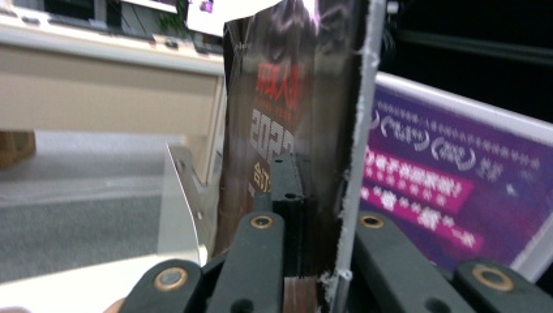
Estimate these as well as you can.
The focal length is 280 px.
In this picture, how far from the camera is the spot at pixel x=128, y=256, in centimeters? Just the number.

115.9

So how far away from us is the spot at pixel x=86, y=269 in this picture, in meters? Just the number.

0.318

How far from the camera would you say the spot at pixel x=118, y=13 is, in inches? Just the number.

62.7

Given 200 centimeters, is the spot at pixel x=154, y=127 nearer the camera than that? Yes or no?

Yes

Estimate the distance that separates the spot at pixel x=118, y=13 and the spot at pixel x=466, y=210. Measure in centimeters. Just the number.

193.3

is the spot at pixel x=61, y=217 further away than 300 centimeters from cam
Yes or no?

No

